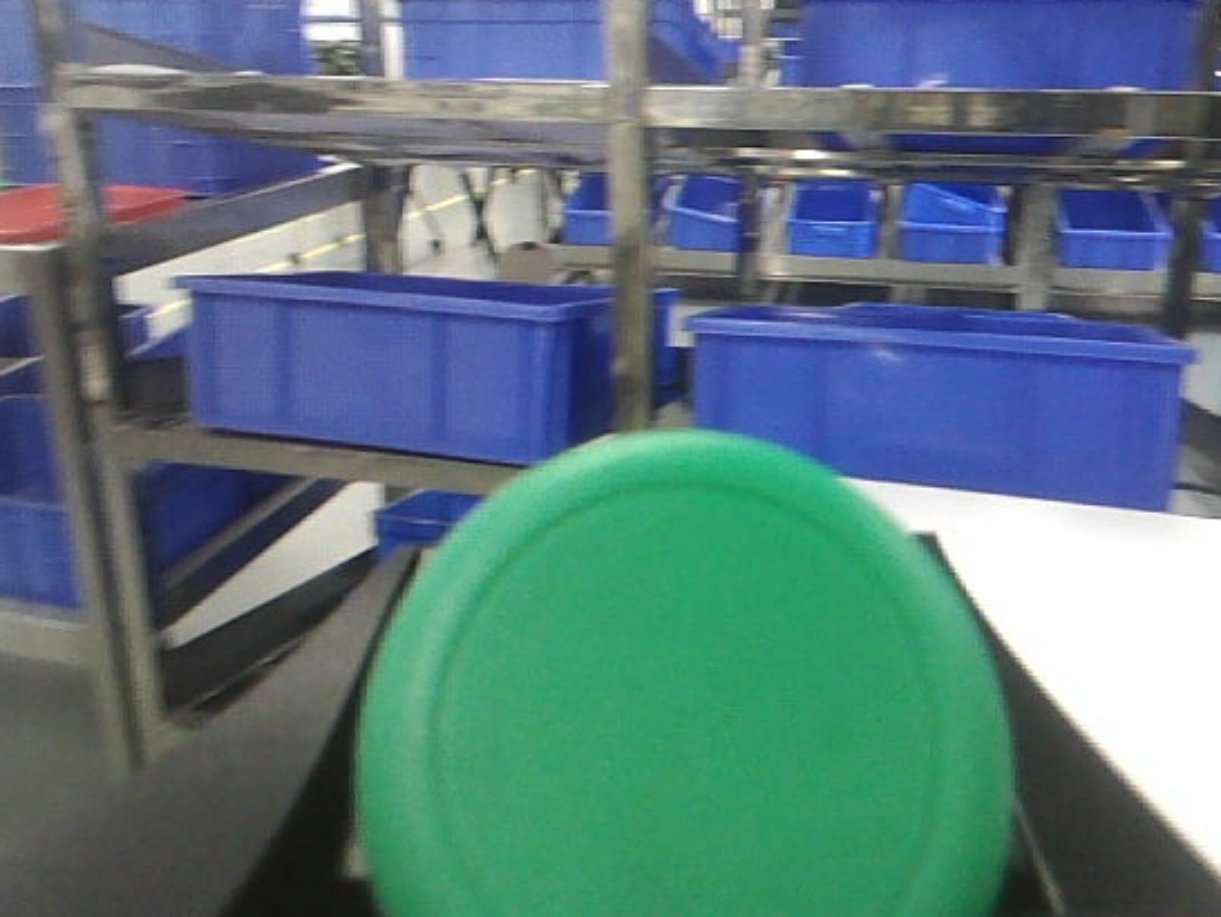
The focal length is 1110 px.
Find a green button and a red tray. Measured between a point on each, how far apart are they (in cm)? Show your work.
Green button: pixel (685, 685), depth ≈ 7.5 cm
Red tray: pixel (14, 215), depth ≈ 139.5 cm
Gap across the image ≈ 82.1 cm
Depth gap = 139.5 - 7.5 = 132.0 cm
Distance = √(gap across the image² + depth gap²) = √(82.1² + 132.0²) = 155.4 cm
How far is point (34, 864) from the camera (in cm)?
6.4
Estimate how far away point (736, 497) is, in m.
0.079
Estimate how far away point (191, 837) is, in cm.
6.8
